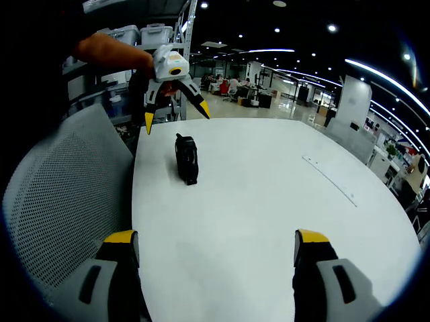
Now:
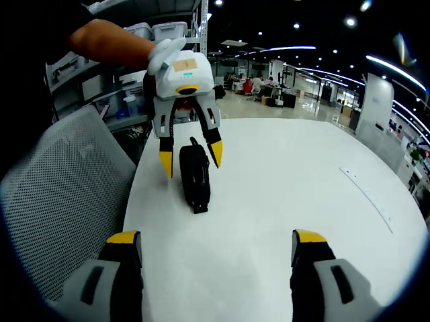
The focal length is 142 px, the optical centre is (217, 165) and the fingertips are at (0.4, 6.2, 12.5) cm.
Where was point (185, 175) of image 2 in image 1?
[181, 157]
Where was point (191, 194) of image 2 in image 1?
[186, 171]
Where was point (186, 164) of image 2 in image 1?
[181, 148]
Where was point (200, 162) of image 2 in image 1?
[192, 147]
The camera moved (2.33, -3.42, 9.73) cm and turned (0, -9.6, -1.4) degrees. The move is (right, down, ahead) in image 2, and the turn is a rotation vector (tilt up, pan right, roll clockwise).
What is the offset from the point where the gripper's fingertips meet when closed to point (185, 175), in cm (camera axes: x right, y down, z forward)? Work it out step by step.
Match in image 1: (181, 157)
Lens distortion: small
Corrected for the turn = (181, 157) rotated by (0, 9.6, 1.4) degrees = (206, 157)
Parallax in x = 206 - 185 = 21 px
Pixels from centre = 206 - 217 = -11 px
Depth = (focal length × move right - pixels from centre × move ahead) / parallax = (142 × 2.33 - (-11) × 9.73) / 21 = (330.86 - (-107.03)) / 21 = 437.89 / 21 = 20.9 cm
Right of the camera ≈ -4.9 cm
Down from the camera ≈ 1.4 cm
From the fingertips = (right, down, depth) - fingertips = (-4.9, 1.4, 20.9) - (0.4, 6.2, 12.5) = (-5.3, -4.8, 8.4) cm
Is that point where the fingertips would close? no
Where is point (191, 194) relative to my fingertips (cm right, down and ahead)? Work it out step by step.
Match in image 1: (186, 171)
Lens distortion: small
Corrected for the turn = (186, 171) rotated by (0, 9.6, 1.4) degrees = (210, 170)
Parallax in y = 170 - 194 = -24 px
Pixels from centre = 170 - 165 = 5 px
Depth = (focal length × move down - pixels from centre × move ahead) / parallax = (142 × (-3.42) - 5 × 9.73) / (-24) = (-485.64 - 48.65) / (-24) = -534.29 / (-24) = 22.3 cm
Right of the camera = (x - centre x) × depth / focal length = (191 - 217) × 22.3 / 142 = -4.1 cm
Down from the camera = (y - centre y) × depth / focal length = (194 - 165) × 22.3 / 142 = 4.6 cm
From the fingertips = (right, down, depth) - fingertips = (-4.1, 4.6, 22.3) - (0.4, 6.2, 12.5) = (-4.5, -1.6, 9.8) cm
Is that point where the fingertips would close? no
